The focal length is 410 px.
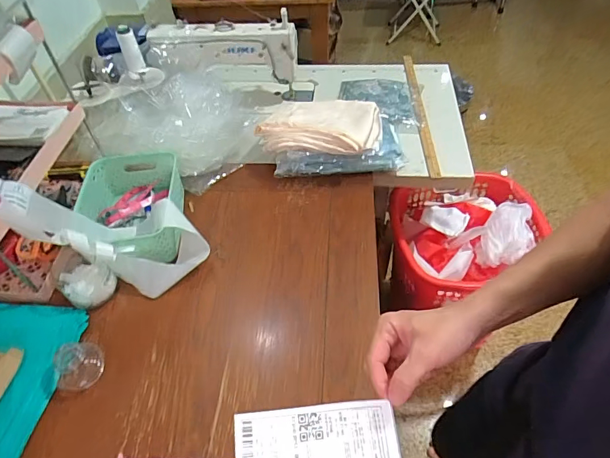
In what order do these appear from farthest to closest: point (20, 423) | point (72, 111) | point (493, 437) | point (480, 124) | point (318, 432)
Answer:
point (480, 124) → point (72, 111) → point (20, 423) → point (493, 437) → point (318, 432)

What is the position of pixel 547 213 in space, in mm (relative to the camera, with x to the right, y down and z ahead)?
(1130, -73, 1911)

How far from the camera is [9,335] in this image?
714 mm

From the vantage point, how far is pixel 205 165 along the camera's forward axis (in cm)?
99.4

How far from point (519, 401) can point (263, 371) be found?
0.395m

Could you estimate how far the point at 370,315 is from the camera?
29.28 inches

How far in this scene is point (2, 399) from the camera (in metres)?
0.654

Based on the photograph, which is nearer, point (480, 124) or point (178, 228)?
point (178, 228)

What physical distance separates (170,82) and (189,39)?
16.3cm

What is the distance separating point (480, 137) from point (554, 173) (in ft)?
1.367

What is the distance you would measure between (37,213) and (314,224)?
527mm

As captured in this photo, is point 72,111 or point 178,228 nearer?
point 178,228

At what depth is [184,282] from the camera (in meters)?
0.806

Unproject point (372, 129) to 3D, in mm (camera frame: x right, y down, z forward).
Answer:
(159, -234, 965)

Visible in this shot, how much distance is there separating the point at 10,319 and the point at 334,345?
591mm

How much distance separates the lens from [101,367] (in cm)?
71.4

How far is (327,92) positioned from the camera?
53.15 inches

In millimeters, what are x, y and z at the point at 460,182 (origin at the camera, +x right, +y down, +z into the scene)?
(391, -116, 1027)

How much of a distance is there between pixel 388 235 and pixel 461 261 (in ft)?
1.168

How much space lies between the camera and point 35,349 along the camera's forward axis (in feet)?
2.308

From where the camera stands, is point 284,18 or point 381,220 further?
point 381,220

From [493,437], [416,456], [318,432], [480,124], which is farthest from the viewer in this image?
[480,124]

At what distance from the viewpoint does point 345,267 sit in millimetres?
821
